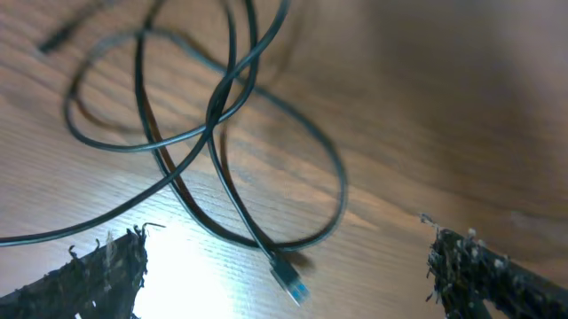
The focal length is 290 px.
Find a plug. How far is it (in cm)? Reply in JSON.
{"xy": [287, 276], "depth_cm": 21.5}
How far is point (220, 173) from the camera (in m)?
0.21
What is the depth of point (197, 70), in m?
0.21
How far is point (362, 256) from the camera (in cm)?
22.5
